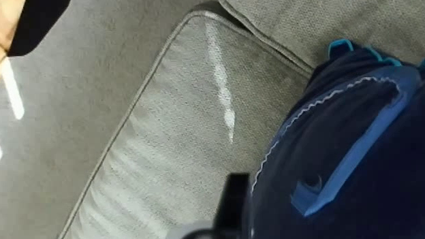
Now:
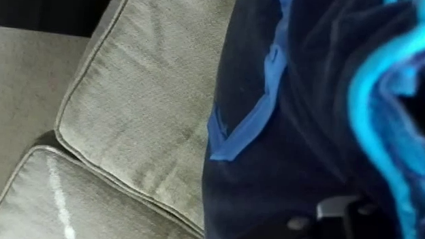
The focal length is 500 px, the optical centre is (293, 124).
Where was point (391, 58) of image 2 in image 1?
moved
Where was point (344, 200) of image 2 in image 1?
on the gripper
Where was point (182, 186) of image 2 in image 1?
hidden
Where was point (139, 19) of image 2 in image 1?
out of view
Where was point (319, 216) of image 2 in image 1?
on the gripper
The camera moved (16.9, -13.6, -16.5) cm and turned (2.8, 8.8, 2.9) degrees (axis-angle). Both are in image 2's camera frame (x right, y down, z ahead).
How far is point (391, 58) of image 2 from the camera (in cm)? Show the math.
Match in image 1: it moved, so can't triangulate
Depth by eye ~ 11.0 cm
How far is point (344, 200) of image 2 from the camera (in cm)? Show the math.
Match in image 1: it moves with the camera, so can't triangulate
Depth by eye ~ 13.3 cm
